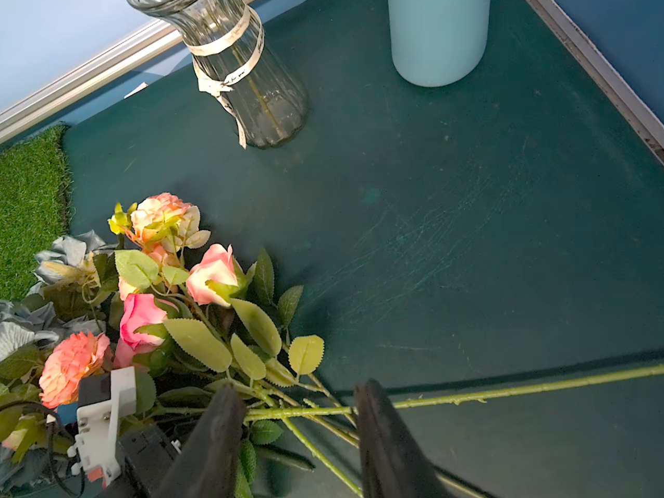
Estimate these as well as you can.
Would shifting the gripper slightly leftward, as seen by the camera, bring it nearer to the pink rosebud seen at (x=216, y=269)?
yes

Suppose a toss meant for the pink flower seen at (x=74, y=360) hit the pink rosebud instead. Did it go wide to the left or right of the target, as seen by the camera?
right

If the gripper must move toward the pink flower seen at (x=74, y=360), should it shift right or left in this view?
left

